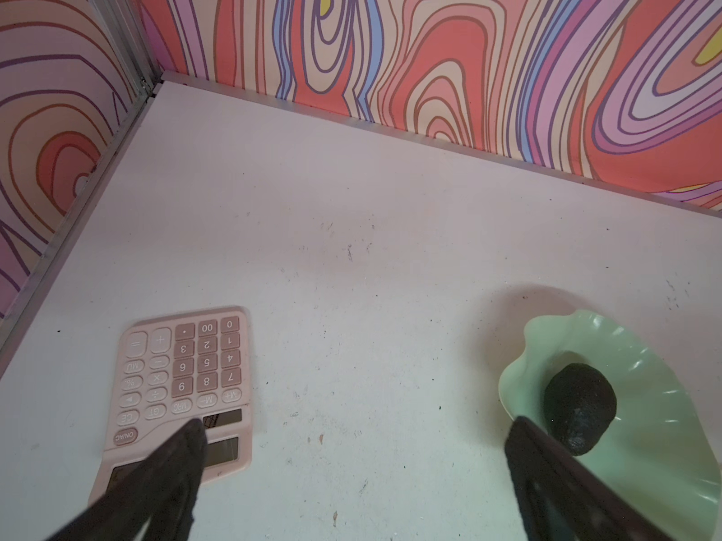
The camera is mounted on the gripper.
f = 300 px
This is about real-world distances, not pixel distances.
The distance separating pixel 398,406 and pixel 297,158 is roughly 333mm.
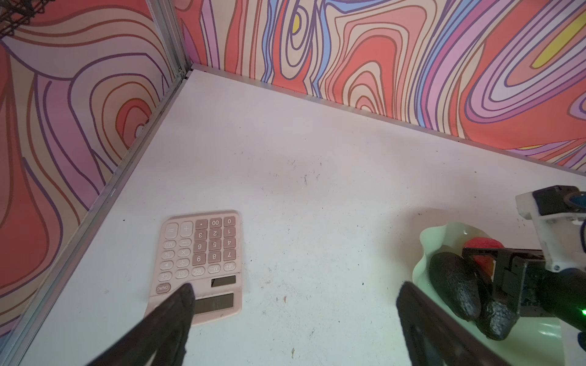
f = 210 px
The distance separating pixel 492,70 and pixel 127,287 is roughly 753mm.
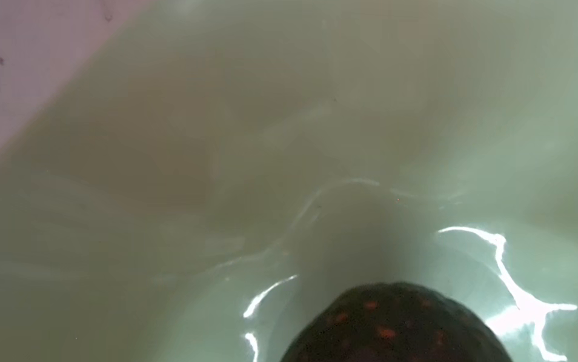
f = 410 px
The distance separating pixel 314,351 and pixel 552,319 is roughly 77mm.
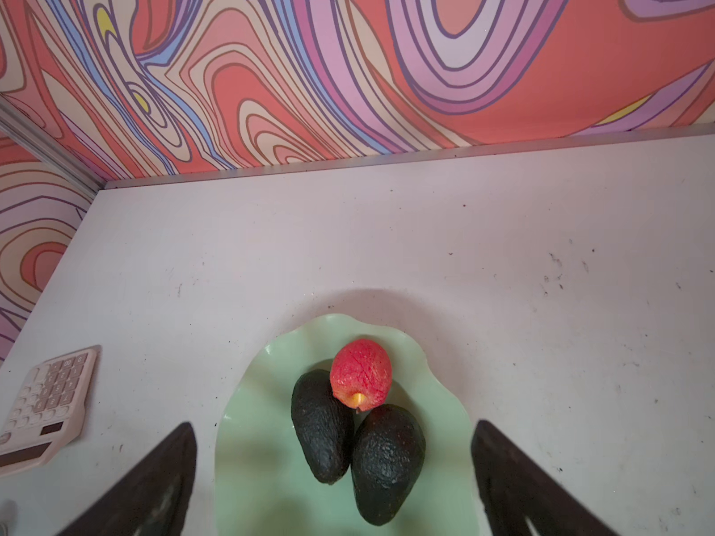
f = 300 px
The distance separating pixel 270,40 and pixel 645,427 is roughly 541mm.
